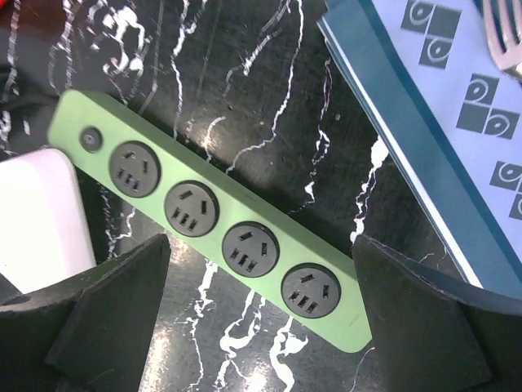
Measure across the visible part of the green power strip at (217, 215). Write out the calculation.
Physical size ≈ 5.0 cm
Edges: (195, 248), (239, 184)
Size in pixels = √((239 - 195)² + (248 - 184)²) = 78 px
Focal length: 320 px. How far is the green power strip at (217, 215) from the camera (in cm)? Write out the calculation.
Depth = focal length × physical size / size in pixels = 320 × 5.0 / 78 = 20.5 cm
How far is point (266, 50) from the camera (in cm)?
20.0
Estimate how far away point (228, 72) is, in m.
0.208
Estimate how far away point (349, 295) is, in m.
0.192
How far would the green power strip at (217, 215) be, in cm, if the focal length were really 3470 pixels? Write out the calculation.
Depth = focal length × physical size / size in pixels = 3470 × 5.0 / 78 = 222.4 cm
